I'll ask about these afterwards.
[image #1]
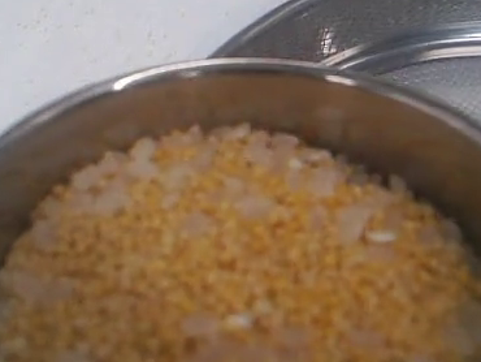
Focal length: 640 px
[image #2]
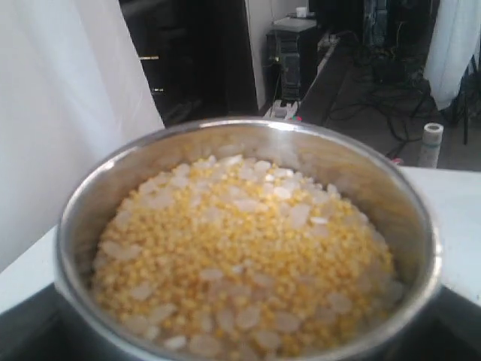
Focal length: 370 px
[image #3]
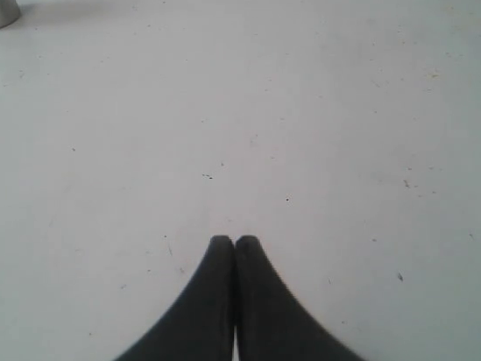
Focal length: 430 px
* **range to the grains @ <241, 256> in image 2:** 0.087 metres
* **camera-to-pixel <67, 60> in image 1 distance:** 0.348 metres
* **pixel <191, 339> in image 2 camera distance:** 0.065 metres
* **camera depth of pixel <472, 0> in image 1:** 0.222 metres
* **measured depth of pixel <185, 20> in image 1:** 0.328 metres
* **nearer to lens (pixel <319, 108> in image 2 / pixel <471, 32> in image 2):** pixel <471, 32> in image 2
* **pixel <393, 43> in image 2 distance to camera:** 2.888 metres
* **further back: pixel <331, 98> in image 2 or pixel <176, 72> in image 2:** pixel <331, 98> in image 2
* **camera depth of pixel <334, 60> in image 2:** 3.130 metres
